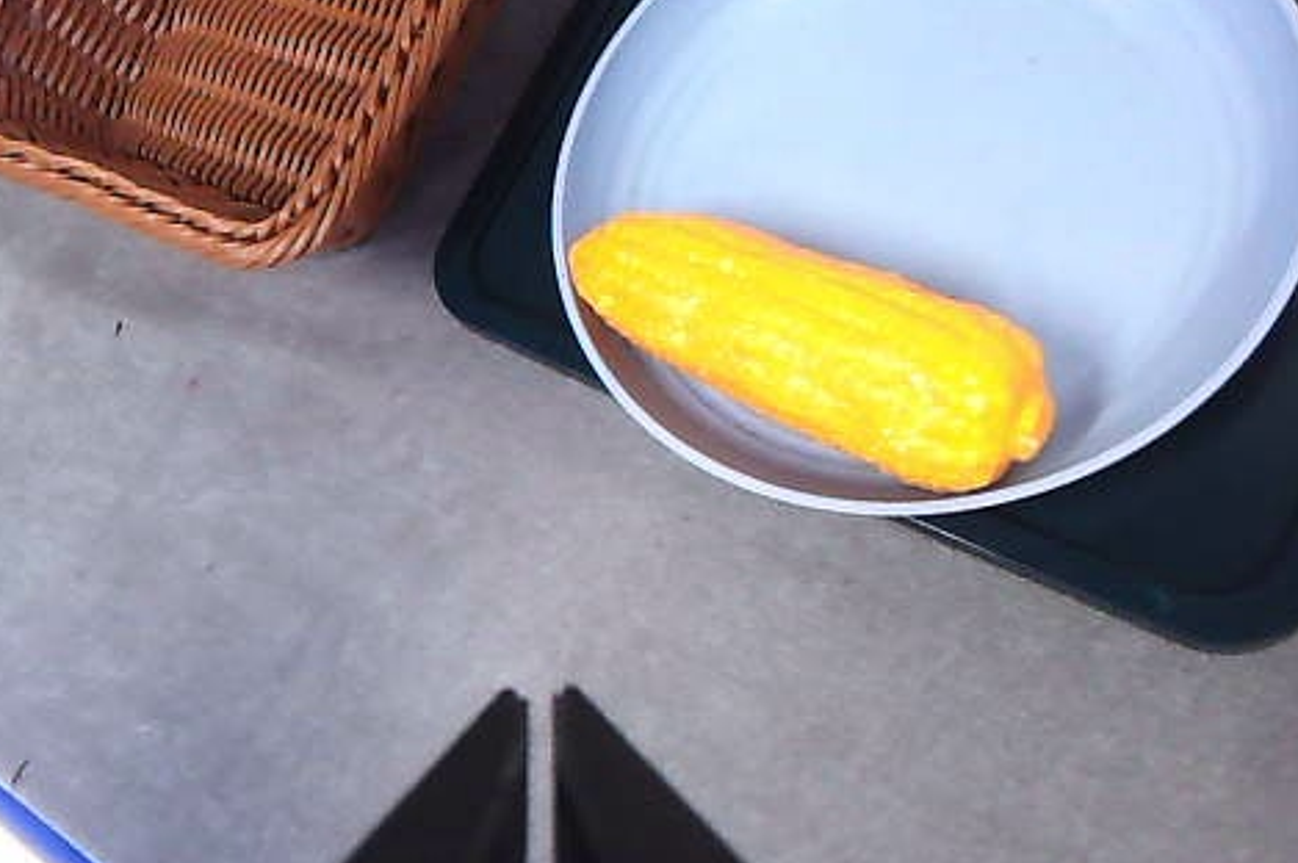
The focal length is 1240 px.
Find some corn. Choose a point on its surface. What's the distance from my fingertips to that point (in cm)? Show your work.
Where the fingertips would meet: at (544, 724), depth ~ 12.3 cm
Corn: at (903, 374), depth ~ 29.1 cm
Forward = object depth - fingertip depth = 29.1 - 12.3 = 16.8 cm
Right of the fingertips ~ 8.5 cm
Down from the fingertips ~ -4.1 cm
Straight-line distance = sqrt(forward**2 + right**2 + down**2) = sqrt(16.8**2 + 8.5**2 + (-4.1)**2) = 19.3 cm
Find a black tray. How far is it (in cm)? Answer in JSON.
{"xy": [1216, 537], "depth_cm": 30.0}
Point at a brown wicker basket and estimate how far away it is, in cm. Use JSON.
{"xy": [220, 84], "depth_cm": 46.5}
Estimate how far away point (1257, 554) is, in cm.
29.6
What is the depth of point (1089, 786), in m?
0.30
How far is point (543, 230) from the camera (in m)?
0.40
